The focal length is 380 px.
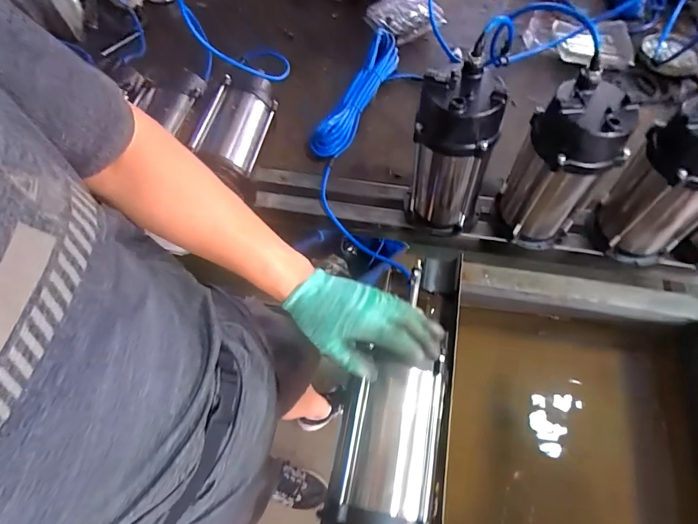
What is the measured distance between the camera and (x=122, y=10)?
1.026 metres

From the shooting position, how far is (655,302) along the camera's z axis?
1.974 feet

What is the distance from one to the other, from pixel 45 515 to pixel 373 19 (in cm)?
111.2

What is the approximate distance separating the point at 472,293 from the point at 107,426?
563 millimetres

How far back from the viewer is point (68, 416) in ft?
0.771

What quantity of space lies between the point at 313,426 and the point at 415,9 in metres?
1.227

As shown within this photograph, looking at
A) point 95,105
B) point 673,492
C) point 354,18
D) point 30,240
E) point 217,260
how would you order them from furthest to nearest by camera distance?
point 354,18
point 673,492
point 217,260
point 95,105
point 30,240

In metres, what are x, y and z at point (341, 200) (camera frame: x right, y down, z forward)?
(-0.010, -0.118, 0.752)

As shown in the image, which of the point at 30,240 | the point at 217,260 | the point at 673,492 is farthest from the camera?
the point at 673,492

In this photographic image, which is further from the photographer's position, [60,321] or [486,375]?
[486,375]

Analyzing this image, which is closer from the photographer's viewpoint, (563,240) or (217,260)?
(217,260)

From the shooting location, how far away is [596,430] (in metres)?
0.674

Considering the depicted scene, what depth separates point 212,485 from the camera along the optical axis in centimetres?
39.0

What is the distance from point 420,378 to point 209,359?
249 millimetres

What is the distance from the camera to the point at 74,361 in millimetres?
233

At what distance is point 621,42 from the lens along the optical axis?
868 mm

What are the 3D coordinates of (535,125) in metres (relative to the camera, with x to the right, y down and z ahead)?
(0.271, -0.196, 0.539)

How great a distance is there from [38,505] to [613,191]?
80.5cm

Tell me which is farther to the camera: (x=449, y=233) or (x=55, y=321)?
(x=449, y=233)

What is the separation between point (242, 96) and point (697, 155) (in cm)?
70.2

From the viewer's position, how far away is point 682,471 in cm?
58.5

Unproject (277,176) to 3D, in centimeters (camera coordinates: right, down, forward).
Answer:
(-13.9, -17.0, 79.1)

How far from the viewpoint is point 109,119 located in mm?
342
